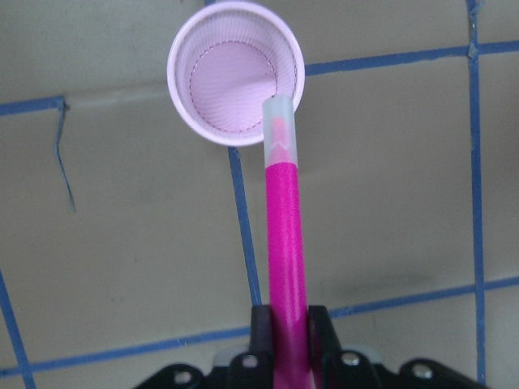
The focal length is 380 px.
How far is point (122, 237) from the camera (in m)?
0.361
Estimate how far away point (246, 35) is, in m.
0.306
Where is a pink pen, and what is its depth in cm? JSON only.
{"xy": [284, 212], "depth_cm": 16.3}
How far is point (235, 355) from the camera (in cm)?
11.9
